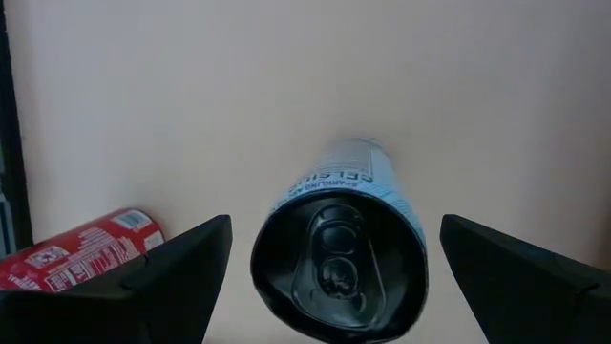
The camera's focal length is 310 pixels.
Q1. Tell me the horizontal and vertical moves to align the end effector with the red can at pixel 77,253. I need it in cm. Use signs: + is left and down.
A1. [16.9, 6.7]

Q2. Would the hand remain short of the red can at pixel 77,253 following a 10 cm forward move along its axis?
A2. Nope.

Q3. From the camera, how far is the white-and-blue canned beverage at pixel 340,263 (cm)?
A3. 9.2

